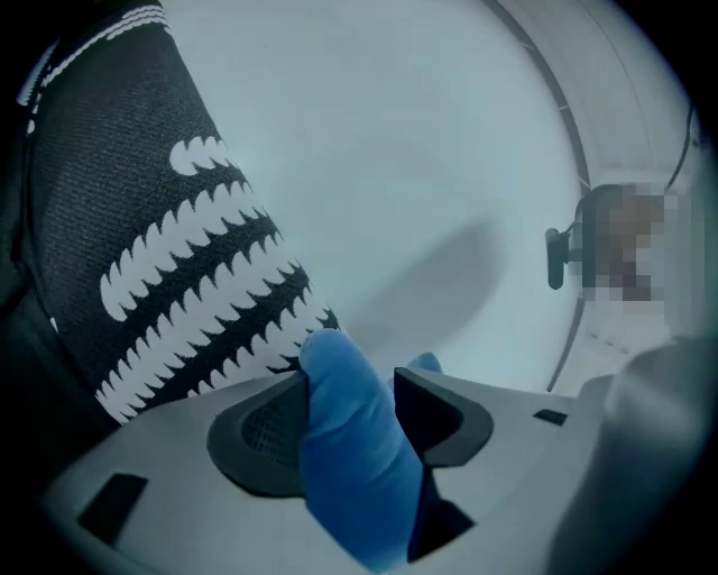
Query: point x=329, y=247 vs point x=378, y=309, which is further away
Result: point x=378, y=309
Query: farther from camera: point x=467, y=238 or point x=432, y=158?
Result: point x=467, y=238
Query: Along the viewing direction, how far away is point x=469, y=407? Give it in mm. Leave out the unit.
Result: 46
